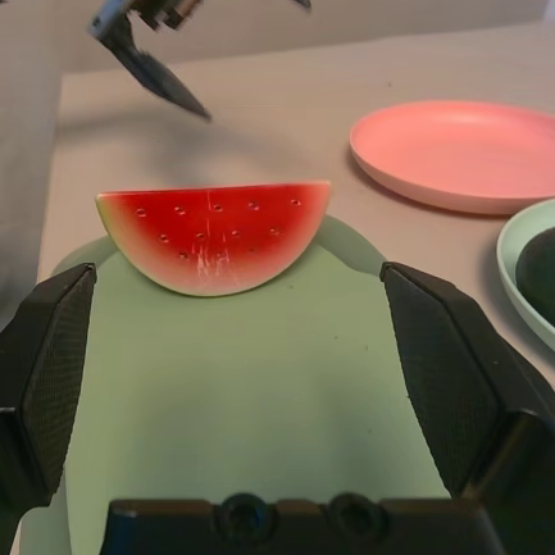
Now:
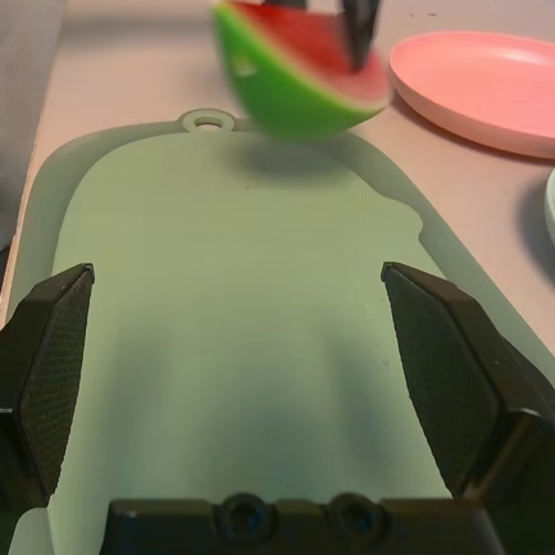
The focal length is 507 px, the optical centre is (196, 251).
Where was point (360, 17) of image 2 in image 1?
moved
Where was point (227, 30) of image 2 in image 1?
moved
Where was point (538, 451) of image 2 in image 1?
on the gripper
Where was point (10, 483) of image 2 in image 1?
on the gripper
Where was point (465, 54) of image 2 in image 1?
[420, 122]
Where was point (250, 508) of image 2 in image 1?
on the gripper
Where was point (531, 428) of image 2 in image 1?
on the gripper
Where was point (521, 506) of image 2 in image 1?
on the gripper
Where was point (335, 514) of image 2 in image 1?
on the gripper
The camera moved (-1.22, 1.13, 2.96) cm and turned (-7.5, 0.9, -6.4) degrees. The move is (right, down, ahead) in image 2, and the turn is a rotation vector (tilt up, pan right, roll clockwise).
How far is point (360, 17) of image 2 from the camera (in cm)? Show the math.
In image 1: it moved, so can't triangulate
Depth by eye ≈ 24.3 cm
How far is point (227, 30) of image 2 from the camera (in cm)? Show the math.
In image 1: it moved, so can't triangulate
Depth by eye ≈ 21.1 cm
